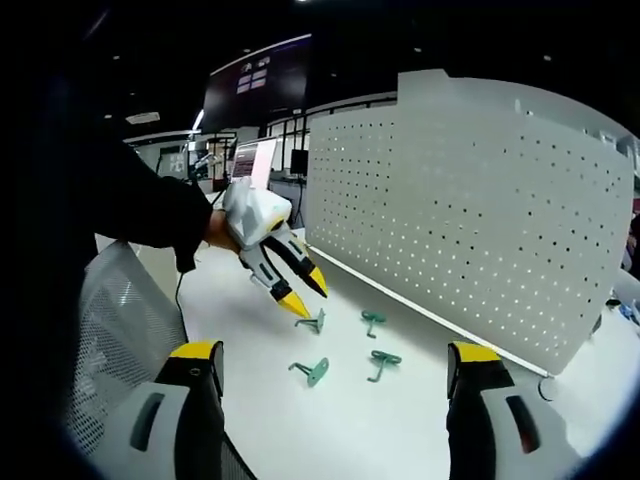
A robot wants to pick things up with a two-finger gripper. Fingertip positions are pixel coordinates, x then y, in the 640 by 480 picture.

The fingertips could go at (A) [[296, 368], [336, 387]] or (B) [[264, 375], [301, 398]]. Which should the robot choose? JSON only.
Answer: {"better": "A", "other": "misses"}

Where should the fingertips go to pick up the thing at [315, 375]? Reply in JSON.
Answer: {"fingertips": [[307, 368], [329, 380]]}

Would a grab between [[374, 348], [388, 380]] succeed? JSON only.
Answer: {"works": true}

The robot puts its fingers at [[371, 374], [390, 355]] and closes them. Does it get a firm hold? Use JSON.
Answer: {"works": true}

